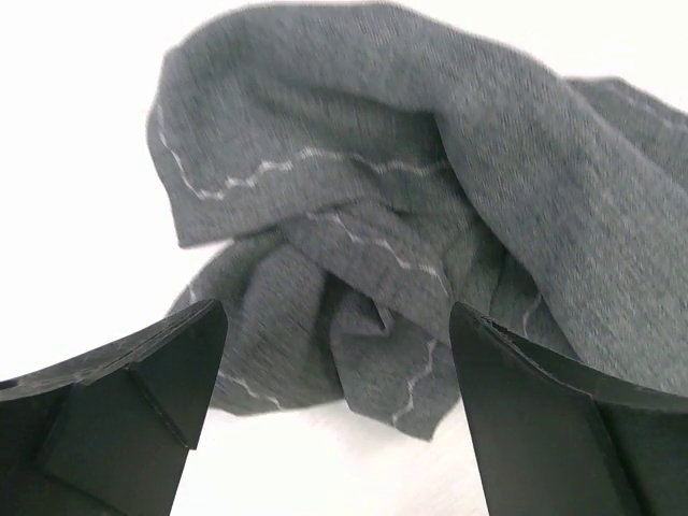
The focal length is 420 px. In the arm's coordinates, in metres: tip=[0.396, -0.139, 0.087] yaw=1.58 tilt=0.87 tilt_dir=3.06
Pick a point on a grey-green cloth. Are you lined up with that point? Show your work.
Grey-green cloth: at (392, 167)
Going straight down, the gripper lands at: (329, 300)
Error right in the picture ~ 0.029 m
Error up in the picture ~ 0.061 m
Picture right, in the arm's axes = (cos(yaw), sin(yaw)) = (cos(1.58), sin(1.58)) = (-0.009, 1.000)
Picture up, in the arm's axes = (-sin(yaw), cos(yaw)) = (-1.000, -0.009)
Move = error right * picture right + error up * picture up = 0.029 * (-0.009, 1.000) + 0.061 * (-1.000, -0.009) = (-0.061, 0.028) m
New position = tip + move = (0.396, -0.139) + (-0.061, 0.028) = (0.335, -0.111) m
Length of the move = sqrt((-0.061)**2 + 0.028**2) = 0.067 m
Lined up (within 0.02 m)? 0.067 >= 0.02, so no
